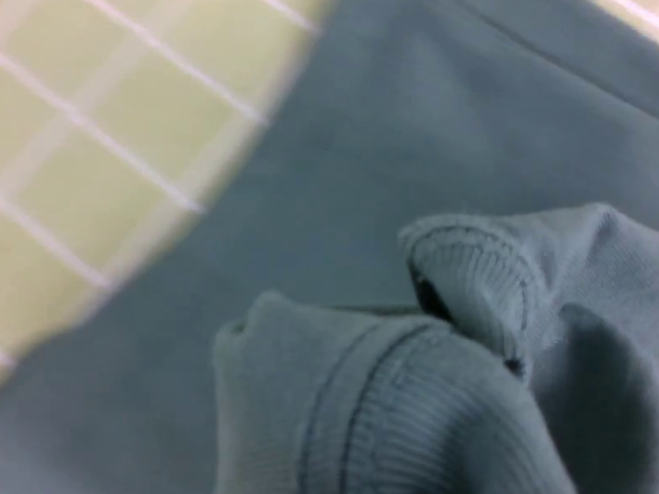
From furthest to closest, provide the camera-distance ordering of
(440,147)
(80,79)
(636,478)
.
(80,79) > (440,147) > (636,478)

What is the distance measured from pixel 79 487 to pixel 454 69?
0.181 m

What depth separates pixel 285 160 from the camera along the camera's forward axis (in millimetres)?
264

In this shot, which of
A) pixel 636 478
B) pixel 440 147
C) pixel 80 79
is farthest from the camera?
pixel 80 79

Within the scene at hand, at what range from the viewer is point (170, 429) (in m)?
0.239

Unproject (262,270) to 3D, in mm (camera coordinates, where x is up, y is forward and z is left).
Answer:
(-8, 253, 22)

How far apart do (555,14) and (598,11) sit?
1.5 cm

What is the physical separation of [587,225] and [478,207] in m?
0.035

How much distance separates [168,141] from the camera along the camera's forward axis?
0.905 feet

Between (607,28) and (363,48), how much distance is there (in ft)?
0.272

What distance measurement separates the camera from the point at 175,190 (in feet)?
0.885

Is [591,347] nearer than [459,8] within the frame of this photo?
Yes

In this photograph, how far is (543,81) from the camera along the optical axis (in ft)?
0.803

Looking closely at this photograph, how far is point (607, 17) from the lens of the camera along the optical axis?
253 millimetres

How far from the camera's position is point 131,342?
0.831 feet

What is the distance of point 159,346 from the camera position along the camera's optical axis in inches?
9.87

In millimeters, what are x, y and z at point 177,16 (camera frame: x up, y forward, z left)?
(87, 291, 57)

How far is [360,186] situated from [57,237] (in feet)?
0.357

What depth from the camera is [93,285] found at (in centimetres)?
26.4

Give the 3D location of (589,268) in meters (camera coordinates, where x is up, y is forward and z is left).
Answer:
(-0.006, 0.218, -0.077)

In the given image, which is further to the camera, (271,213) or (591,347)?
(271,213)

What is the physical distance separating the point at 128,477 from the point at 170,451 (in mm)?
16
